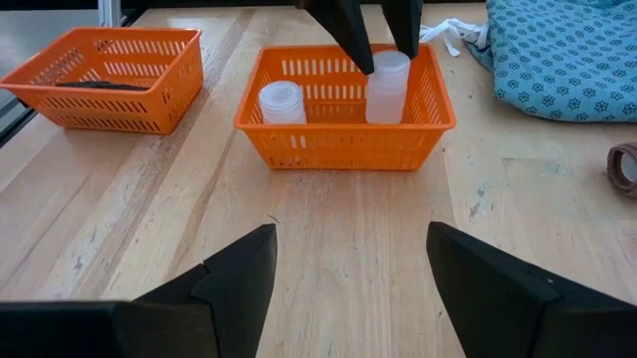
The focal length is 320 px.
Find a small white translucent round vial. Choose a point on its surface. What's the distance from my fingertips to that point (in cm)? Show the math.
Where the fingertips would meet: pixel (350, 237), depth ≈ 10.9 cm
Small white translucent round vial: pixel (282, 93), depth ≈ 23.3 cm
Forward = object depth - fingertip depth = 23.3 - 10.9 = 12.4 cm
Right of the fingertips ≈ -3.7 cm
Down from the fingertips ≈ -8.3 cm
Distance = √(forward² + right² + down²) = √(12.4² + (-3.7)² + (-8.3)²) = 15.4 cm
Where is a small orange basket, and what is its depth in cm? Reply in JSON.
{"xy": [142, 58], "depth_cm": 35.3}
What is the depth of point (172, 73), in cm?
28.6
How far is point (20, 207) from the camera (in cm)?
26.0
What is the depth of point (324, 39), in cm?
41.0
